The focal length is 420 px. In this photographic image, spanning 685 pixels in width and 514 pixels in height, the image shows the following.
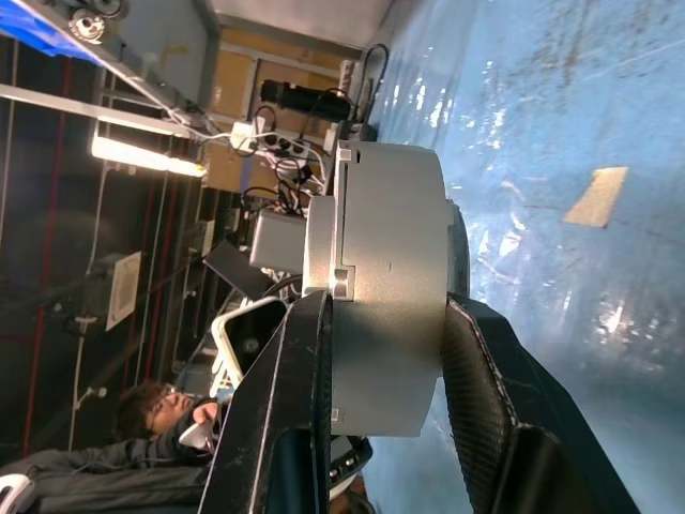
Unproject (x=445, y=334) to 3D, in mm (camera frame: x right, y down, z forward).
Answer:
(24, 17, 93)

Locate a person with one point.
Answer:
[161, 412]

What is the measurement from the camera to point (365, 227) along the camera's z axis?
0.324 feet

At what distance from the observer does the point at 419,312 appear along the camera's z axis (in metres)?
0.09

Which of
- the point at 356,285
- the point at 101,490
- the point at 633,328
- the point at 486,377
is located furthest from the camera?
the point at 101,490

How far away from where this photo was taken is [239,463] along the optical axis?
5.8 centimetres

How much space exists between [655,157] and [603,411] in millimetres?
84

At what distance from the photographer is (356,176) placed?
10.5cm

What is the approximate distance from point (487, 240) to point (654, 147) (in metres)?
0.10

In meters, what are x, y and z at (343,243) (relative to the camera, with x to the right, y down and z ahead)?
(0.001, -0.003, 0.097)

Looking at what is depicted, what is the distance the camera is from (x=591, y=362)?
145mm

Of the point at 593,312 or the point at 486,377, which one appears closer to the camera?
the point at 486,377

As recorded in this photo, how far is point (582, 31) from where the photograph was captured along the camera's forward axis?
18.5cm

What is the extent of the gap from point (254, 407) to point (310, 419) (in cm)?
1.0

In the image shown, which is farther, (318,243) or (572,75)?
(572,75)

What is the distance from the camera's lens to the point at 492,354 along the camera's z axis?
7.1 cm

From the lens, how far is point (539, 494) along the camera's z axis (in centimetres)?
6.1

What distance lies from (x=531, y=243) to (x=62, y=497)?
3.619ft
